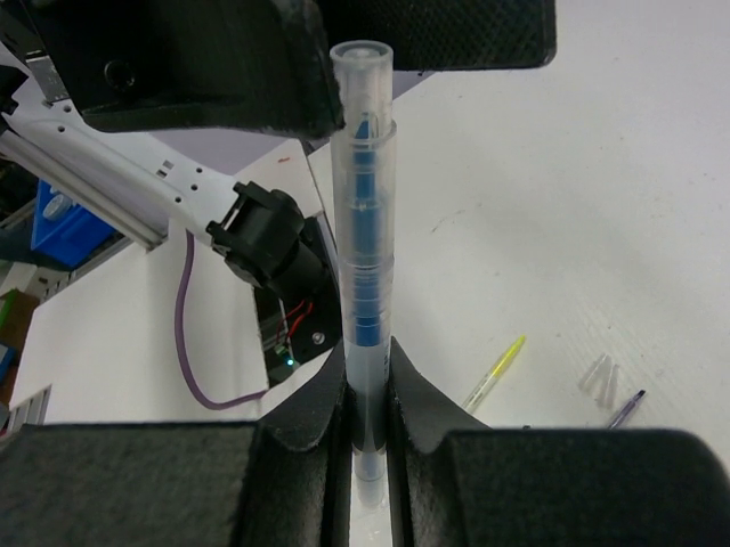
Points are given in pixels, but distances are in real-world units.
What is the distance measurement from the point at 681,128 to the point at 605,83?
0.351ft

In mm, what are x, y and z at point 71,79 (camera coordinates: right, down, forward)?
(-68, -45, 99)

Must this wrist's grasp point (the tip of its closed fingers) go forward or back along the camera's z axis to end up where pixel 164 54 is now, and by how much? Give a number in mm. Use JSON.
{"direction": "back", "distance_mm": 59}

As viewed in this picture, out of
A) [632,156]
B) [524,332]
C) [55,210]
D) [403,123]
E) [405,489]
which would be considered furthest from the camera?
[55,210]

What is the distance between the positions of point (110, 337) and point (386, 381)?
0.699 meters

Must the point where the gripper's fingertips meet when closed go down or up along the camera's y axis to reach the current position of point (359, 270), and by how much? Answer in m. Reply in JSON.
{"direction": "up", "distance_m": 0.020}

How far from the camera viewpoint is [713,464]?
0.108 feet

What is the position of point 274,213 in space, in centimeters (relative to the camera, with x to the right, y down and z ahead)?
(-9.3, -6.3, 42.1)

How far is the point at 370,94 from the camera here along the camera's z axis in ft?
0.225

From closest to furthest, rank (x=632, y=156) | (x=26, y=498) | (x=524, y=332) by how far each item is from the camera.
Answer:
(x=26, y=498) → (x=524, y=332) → (x=632, y=156)

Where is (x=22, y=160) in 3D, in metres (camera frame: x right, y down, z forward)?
(-0.464, -0.159, 0.584)

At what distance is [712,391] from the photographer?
0.313 metres

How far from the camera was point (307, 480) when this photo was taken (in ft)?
0.159

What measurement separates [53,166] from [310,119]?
702mm

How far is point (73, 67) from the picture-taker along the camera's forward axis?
0.098 metres

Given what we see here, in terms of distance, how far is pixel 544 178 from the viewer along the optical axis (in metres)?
0.467

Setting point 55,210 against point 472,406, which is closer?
point 472,406

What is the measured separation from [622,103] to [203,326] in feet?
1.833

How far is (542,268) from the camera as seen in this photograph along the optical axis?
419 mm

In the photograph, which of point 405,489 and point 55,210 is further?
point 55,210

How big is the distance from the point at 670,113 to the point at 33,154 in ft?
2.473

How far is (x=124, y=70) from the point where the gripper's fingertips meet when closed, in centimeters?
9.8

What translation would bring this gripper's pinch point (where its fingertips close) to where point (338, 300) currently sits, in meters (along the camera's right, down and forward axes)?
(-0.038, 0.004, 0.351)

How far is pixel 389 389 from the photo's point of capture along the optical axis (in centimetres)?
11.0

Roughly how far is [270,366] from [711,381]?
0.404 metres

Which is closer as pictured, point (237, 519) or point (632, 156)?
point (237, 519)

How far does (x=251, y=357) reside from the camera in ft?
1.720
